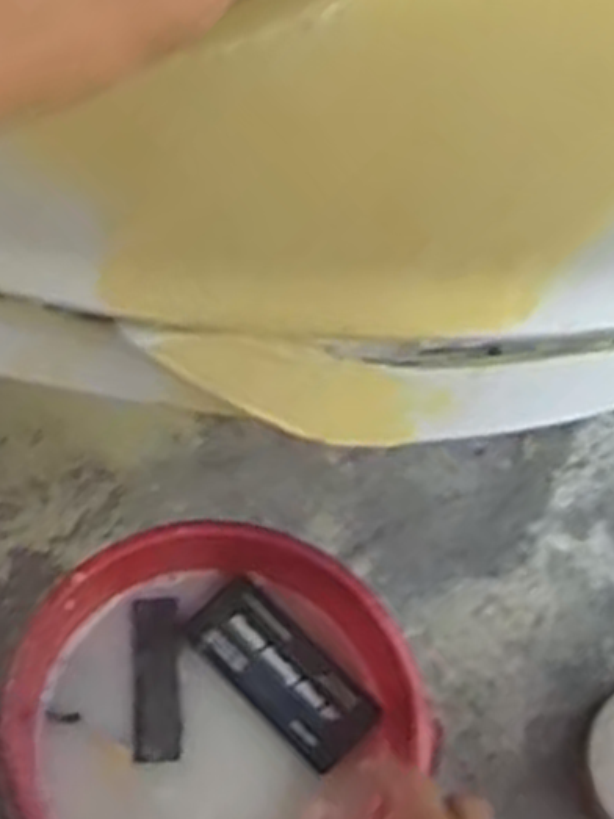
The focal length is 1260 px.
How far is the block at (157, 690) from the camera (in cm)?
85.9
